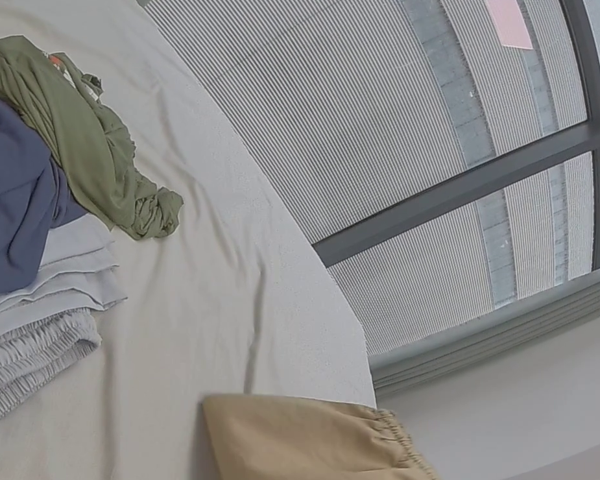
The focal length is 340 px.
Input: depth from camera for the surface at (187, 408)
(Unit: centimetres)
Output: 32.2 cm
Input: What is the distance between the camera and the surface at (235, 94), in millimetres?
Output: 1445 mm
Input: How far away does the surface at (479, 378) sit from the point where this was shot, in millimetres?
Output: 1961 mm
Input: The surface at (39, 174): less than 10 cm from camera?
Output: No
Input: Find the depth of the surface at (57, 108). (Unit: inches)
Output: 11.0 in
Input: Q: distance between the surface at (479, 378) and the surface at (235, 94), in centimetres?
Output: 210.5 cm
